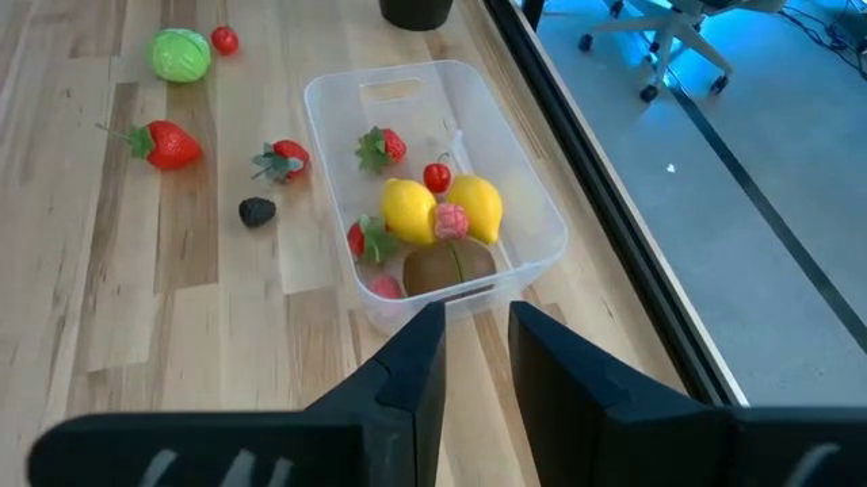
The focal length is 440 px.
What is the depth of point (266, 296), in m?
0.318
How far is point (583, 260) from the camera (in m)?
0.368
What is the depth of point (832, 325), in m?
1.376
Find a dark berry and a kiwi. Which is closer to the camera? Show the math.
Dark berry: at (258, 210), depth: about 33.6 cm
Kiwi: at (450, 263), depth: about 30.4 cm
Comparison: 30.4 < 33.6
Closer to the camera: kiwi
